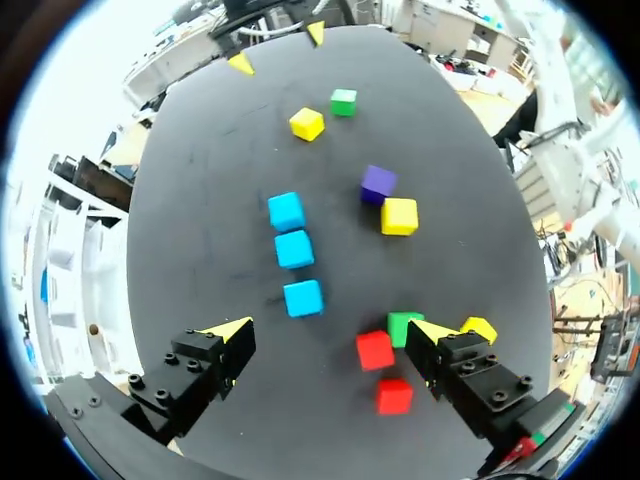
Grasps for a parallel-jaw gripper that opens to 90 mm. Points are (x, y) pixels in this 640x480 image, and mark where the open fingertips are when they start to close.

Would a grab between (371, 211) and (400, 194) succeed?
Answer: Yes

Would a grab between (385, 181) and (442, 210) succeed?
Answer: No

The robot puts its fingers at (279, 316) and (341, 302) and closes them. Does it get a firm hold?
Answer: Yes

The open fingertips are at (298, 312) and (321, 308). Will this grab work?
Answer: No

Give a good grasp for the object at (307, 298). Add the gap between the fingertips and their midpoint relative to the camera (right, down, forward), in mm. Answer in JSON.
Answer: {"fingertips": [[282, 301], [333, 294]], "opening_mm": 54, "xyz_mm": [-23, 56, 211]}

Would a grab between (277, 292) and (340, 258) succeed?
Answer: No

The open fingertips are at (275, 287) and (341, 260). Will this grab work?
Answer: No

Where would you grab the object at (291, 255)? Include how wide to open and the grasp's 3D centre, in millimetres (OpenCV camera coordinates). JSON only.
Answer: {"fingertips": [[274, 258], [321, 246]], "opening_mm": 53, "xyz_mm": [-34, 9, 222]}

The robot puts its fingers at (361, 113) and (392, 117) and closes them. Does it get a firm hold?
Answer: No

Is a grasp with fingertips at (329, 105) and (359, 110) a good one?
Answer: Yes

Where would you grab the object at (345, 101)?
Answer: [[326, 106], [362, 108]]

